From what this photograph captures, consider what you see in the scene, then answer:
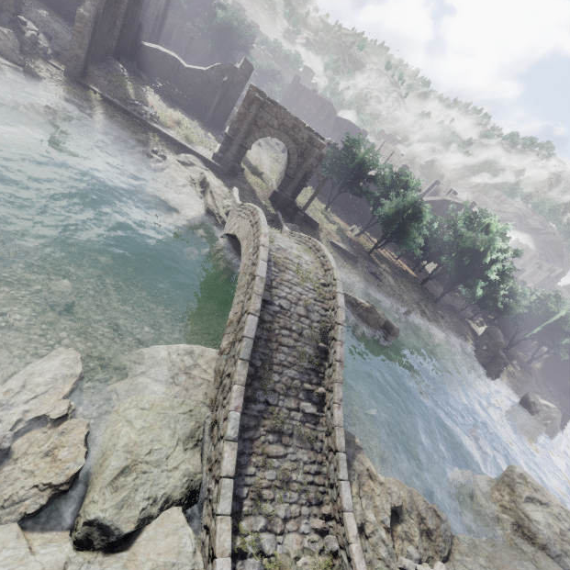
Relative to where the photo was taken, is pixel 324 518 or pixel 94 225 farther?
pixel 94 225

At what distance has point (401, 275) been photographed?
126ft

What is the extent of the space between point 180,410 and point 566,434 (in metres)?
60.8

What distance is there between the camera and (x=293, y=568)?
705 centimetres

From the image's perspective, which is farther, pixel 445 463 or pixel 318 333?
pixel 445 463

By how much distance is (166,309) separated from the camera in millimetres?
12479

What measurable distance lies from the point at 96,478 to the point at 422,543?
1034 centimetres

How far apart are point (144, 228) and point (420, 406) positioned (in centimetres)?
2151

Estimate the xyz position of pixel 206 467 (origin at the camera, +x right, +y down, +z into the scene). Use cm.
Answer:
(-207, 482, 779)

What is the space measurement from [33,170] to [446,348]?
38.5m

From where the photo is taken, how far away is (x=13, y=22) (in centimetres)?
1750

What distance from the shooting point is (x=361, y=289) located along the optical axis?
92.3ft

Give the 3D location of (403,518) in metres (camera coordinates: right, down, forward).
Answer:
(4.00, 7.88, 10.07)

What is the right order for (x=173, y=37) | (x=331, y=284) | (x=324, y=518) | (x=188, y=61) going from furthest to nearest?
1. (x=188, y=61)
2. (x=173, y=37)
3. (x=331, y=284)
4. (x=324, y=518)

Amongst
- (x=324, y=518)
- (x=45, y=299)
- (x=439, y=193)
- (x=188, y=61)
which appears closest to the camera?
(x=324, y=518)

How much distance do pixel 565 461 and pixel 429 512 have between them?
39.6 meters

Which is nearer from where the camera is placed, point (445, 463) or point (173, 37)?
point (445, 463)

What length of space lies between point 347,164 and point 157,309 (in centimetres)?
2840

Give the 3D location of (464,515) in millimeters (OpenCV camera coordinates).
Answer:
(8976, 11499, 14910)

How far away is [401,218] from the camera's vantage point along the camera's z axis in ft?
106

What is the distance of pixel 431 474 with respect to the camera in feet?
55.6

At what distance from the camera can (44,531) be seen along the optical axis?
5357 mm

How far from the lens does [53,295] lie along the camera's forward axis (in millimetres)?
9627
